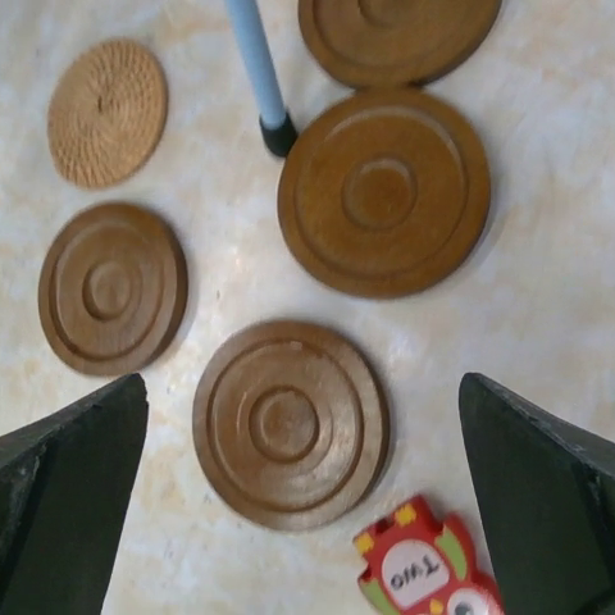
gripper tip distance to the larger-looking coaster at (382, 44): 21.7 centimetres
the brown coaster at (291, 413) offset left or right of the fingertips: Left: 0.9 centimetres
the small-looking coaster at (114, 274) from gripper fingertips: 23.3 centimetres
forward gap from the gripper tips along the gripper's axis to the brown coaster at (291, 413): 6.7 centimetres
